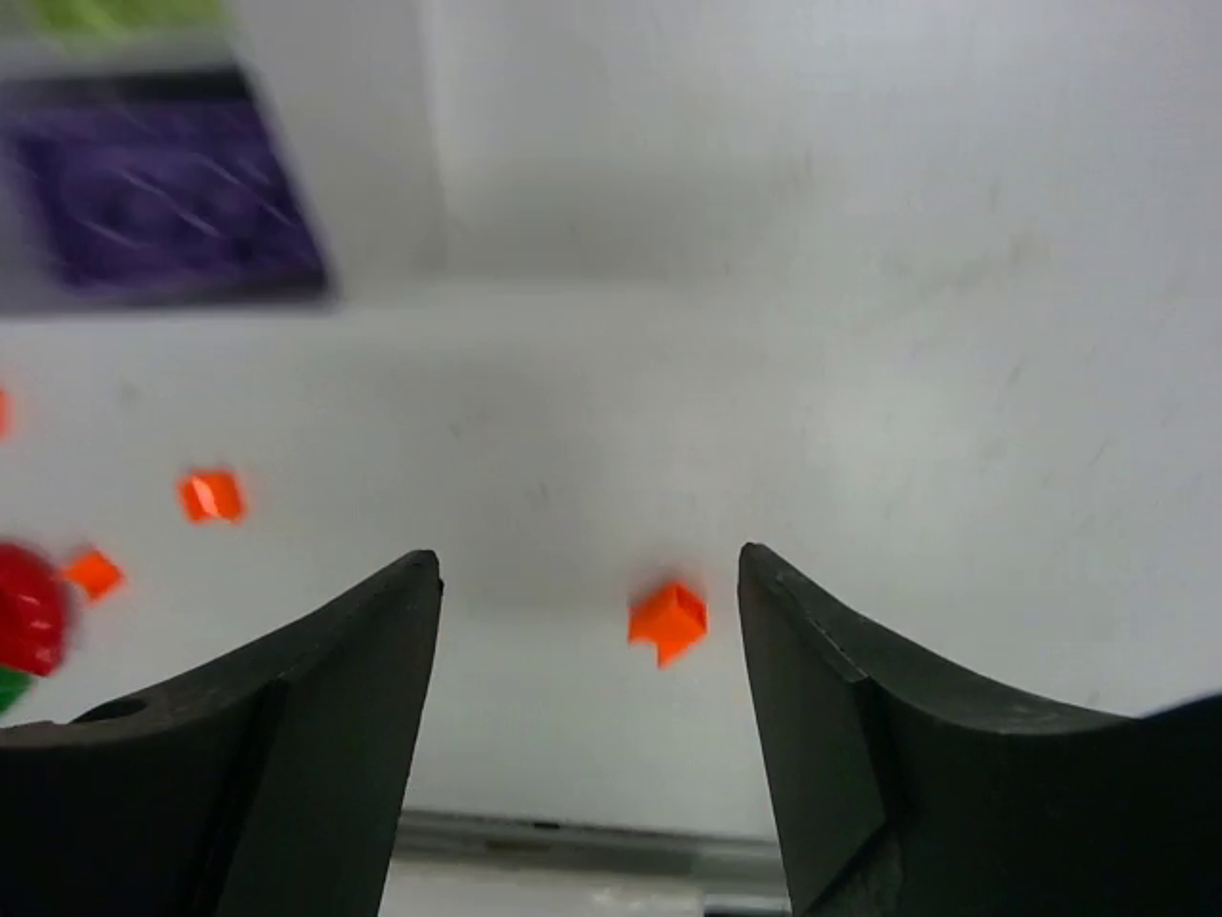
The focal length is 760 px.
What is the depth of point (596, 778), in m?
0.302
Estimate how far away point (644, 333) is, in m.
0.221
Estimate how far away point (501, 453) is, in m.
0.242
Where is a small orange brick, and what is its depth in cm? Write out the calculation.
Position in the image: (210, 495)
Opposite edges: (180, 495), (243, 495)
Size in the image = 243 − 180 = 63 px
Actual size ≈ 2.1 cm
Depth = focal length × actual size / size in the image = 760 × 2.1 / 63 = 25.3 cm
